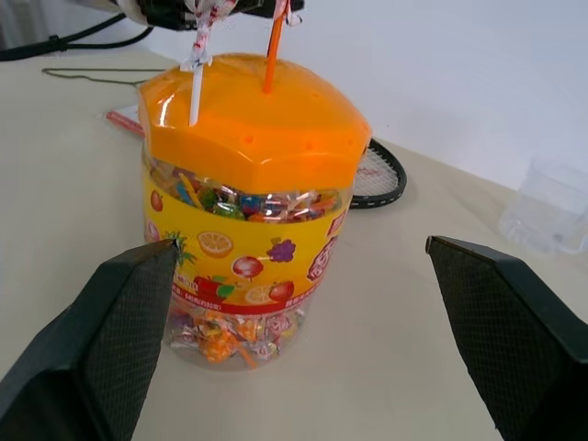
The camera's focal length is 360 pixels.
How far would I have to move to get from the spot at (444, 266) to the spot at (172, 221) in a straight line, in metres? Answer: 0.157 m
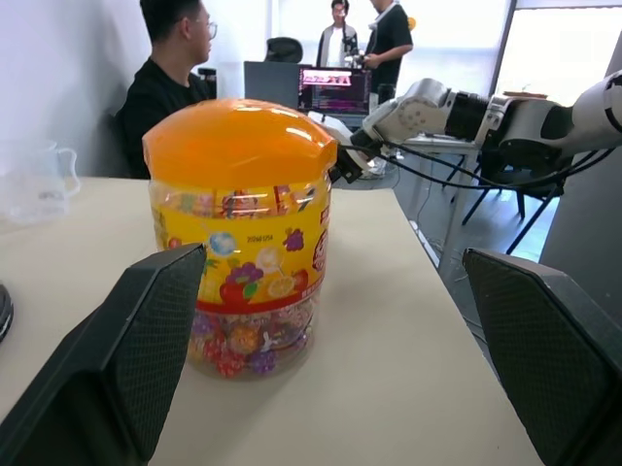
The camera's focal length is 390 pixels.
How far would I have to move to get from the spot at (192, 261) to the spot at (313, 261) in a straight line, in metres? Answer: 0.182 m
